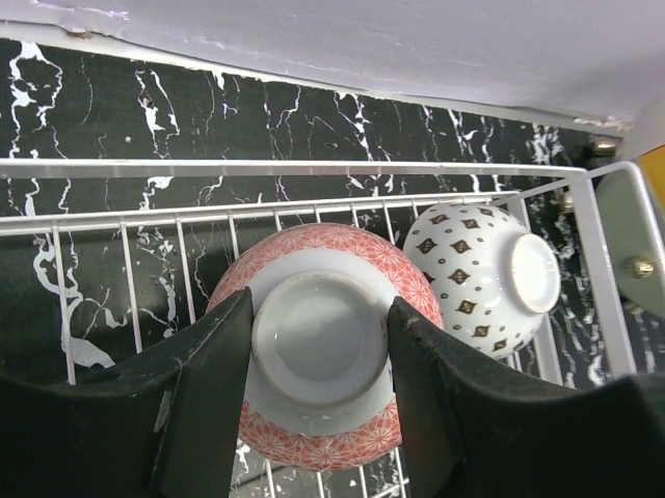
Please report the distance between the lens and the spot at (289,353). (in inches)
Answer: Somewhere near 5.6 inches.
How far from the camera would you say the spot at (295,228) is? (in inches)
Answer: It's 7.0 inches away.
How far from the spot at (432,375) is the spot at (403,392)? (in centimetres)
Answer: Close to 3.3 centimetres.
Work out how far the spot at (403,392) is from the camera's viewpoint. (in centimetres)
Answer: About 11.7 centimetres.
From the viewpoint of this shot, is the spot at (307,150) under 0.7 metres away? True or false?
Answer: true
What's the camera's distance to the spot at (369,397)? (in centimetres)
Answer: 14.4 centimetres.
